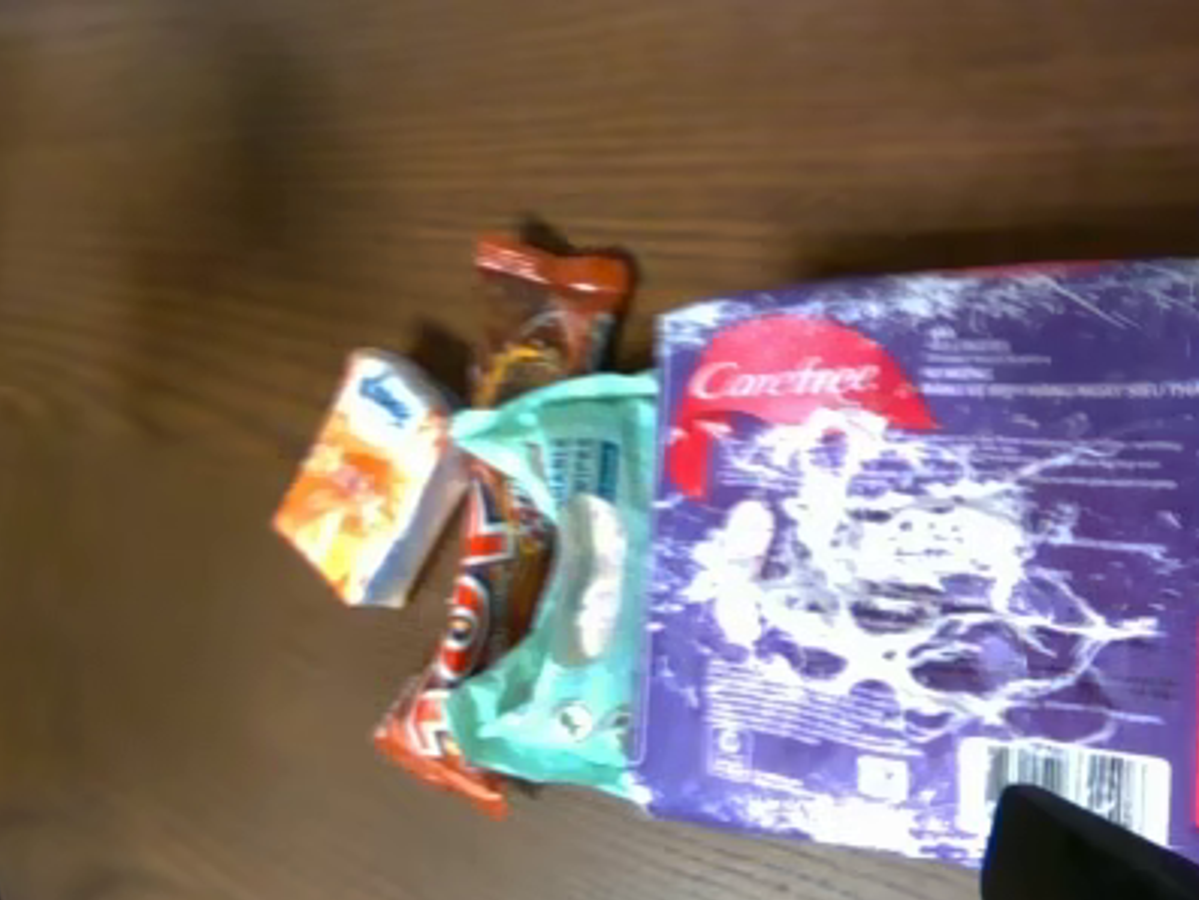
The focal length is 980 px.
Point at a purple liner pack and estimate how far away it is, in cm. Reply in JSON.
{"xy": [998, 508], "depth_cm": 18.4}
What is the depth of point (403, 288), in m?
0.355
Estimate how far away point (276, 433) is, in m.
0.390
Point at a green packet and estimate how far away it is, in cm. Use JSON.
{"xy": [542, 711], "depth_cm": 25.9}
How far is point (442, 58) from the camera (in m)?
0.352
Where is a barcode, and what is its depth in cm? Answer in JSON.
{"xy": [1112, 783], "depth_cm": 17.2}
